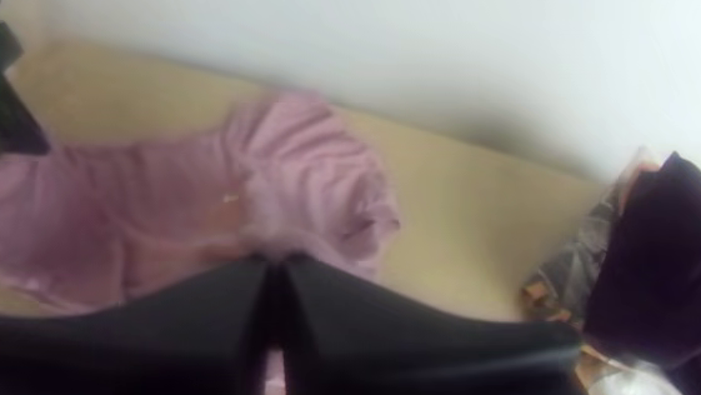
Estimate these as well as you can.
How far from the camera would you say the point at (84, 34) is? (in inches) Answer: 36.3 inches
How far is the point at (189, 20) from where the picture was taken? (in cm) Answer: 77.5 centimeters
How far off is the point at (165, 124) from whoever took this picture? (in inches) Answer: 22.2 inches
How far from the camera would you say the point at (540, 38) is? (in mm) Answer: 568 millimeters
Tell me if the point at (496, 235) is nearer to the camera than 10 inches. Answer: No
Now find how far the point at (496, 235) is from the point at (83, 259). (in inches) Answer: 17.3 inches
